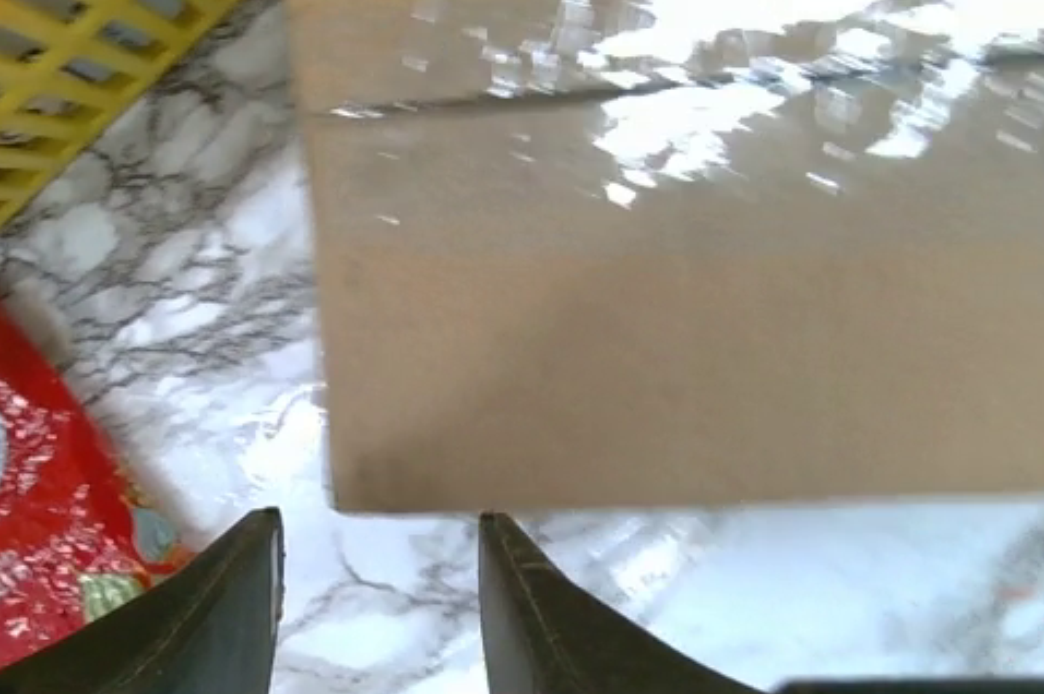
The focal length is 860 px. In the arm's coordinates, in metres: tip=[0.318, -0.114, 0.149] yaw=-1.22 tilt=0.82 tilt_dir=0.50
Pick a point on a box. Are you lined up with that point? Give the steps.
Box: at (710, 195)
Where the gripper would land if it went straight down: (405, 504)
Gap right in the picture ~ 0.059 m
Gap up in the picture ~ 0.060 m
Picture right, in the arm's axes = (cos(yaw), sin(yaw)) = (cos(-1.22), sin(-1.22)) = (0.344, -0.939)
Picture up, in the arm's axes = (-sin(yaw), cos(yaw)) = (0.939, 0.344)
Move = gap right * picture right + gap up * picture up = 0.059 * (0.344, -0.939) + 0.060 * (0.939, 0.344) = (0.077, -0.035) m
Target = tip + move = (0.318, -0.114) + (0.077, -0.035) = (0.395, -0.149) m
Length of the move = sqrt(0.077**2 + (-0.035)**2) = 0.085 m
Lined up (within 0.02 m)? 0.085 >= 0.02, so no
